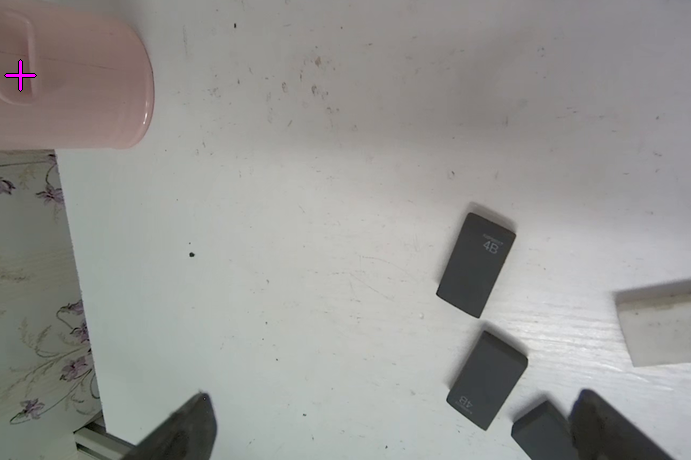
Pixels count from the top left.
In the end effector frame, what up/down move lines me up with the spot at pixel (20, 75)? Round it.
up by 0.06 m

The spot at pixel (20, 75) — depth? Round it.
0.19 m

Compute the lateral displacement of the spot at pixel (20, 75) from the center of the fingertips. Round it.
left by 0.20 m

